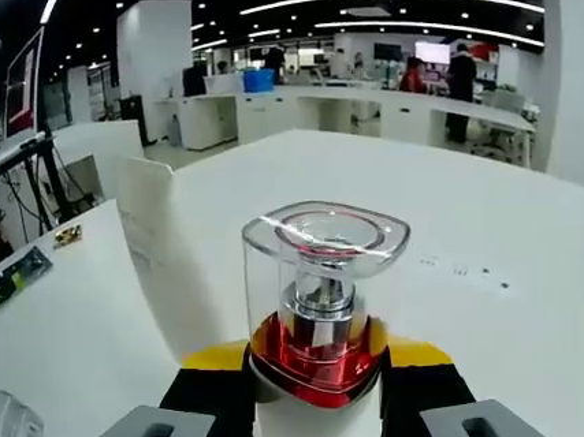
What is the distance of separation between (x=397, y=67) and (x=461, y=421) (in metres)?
5.693

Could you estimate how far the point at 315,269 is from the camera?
0.246 ft

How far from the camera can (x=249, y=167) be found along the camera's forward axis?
0.686 meters

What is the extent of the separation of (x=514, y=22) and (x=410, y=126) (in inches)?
191.19

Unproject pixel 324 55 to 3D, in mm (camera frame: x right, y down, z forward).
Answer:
(603, -3267, 5110)

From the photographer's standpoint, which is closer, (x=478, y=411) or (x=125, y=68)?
(x=478, y=411)

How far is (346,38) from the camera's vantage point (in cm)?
497.4

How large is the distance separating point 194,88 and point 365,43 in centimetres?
369.2

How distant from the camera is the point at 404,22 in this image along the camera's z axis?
4.475 m

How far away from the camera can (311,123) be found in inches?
108.58

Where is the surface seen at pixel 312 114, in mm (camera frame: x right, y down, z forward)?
(192, -1035, 2734)

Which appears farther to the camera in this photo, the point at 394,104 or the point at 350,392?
the point at 394,104

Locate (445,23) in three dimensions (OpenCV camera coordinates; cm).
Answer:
(292.1, -386.0, 414.3)

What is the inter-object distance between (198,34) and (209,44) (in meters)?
0.334

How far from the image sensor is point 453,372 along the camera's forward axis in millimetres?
70

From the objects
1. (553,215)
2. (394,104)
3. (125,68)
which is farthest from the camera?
(125,68)

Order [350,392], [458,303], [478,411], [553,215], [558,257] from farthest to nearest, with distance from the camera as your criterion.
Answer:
[553,215]
[558,257]
[458,303]
[350,392]
[478,411]

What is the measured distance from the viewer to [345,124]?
3288 millimetres

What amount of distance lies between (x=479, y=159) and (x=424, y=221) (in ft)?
1.637

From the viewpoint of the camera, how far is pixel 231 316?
27.8 cm

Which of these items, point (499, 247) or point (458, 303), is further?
point (499, 247)

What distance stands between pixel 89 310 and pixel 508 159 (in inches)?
160.95

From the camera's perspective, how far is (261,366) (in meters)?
0.085
